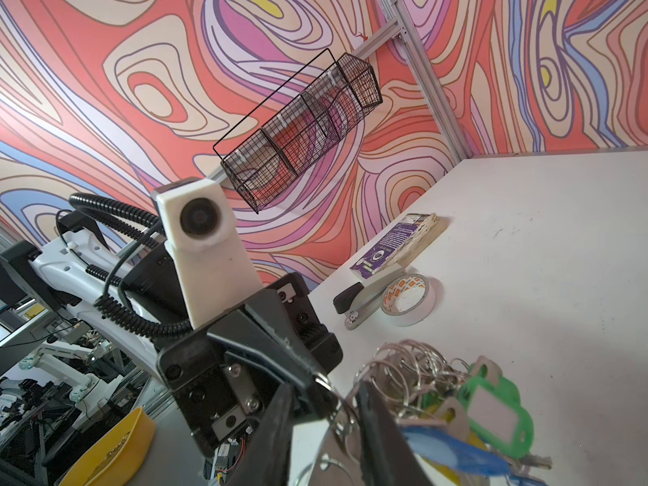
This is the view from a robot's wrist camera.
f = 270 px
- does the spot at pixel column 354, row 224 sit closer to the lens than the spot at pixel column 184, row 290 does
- no
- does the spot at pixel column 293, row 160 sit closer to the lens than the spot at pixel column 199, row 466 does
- no
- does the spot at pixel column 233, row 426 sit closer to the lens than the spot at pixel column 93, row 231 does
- yes
